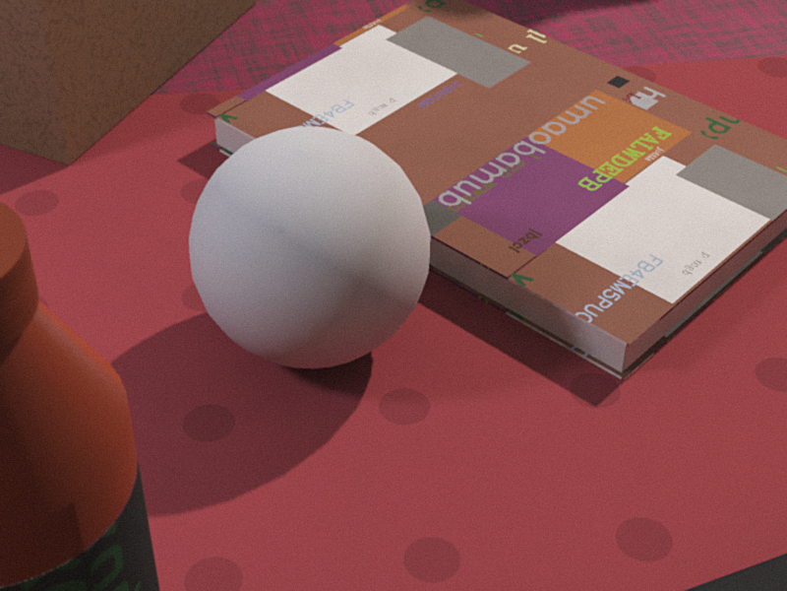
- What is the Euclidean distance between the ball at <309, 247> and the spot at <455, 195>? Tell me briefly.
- Estimated: 0.096 meters.
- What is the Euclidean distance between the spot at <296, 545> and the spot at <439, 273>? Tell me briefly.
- Estimated: 0.113 meters.
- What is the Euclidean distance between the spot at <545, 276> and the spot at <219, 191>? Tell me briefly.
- Estimated: 0.102 meters.
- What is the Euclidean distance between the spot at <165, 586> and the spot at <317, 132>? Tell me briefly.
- Estimated: 0.124 meters.
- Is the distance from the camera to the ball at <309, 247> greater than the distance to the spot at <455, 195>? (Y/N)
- N.
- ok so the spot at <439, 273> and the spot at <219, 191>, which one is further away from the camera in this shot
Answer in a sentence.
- That would be the spot at <439, 273>.
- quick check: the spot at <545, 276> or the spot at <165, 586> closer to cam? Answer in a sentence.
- The closer one is the spot at <165, 586>.
